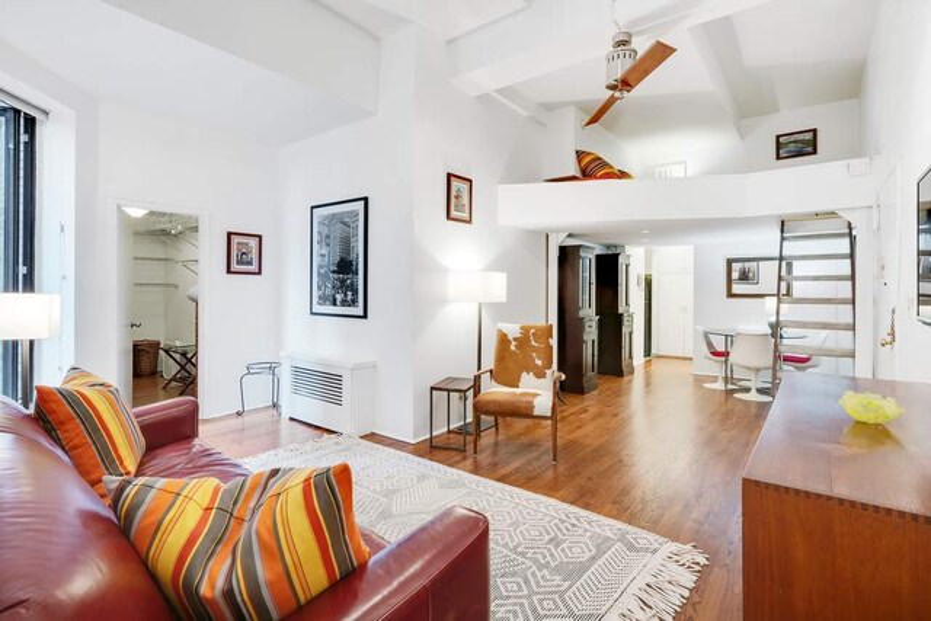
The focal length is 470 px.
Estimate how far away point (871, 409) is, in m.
1.498
